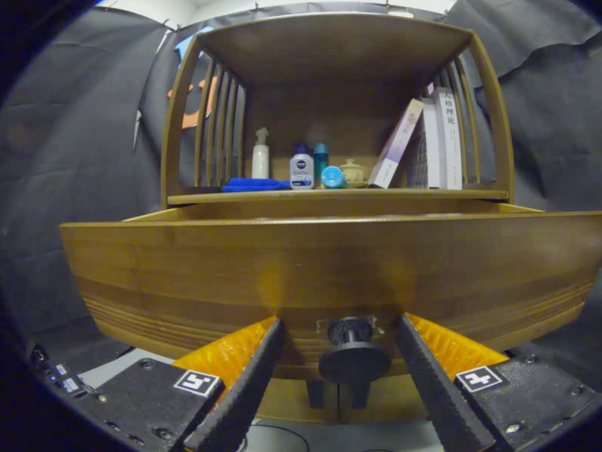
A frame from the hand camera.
<question>What distance is the countertop at (439, 192) from the camera at?</question>
<answer>29 cm</answer>
<question>Estimate the distance from the camera to the blue cloth at (256, 185).</question>
<answer>53 cm</answer>
<question>What's the distance to the white spray bottle at (260, 154) from the camera position?</question>
<answer>61 cm</answer>
<question>Which has more distance from the camera: the small lotion bottle at (301, 170) or the top shelf at (332, 44)?</question>
<answer>the small lotion bottle</answer>
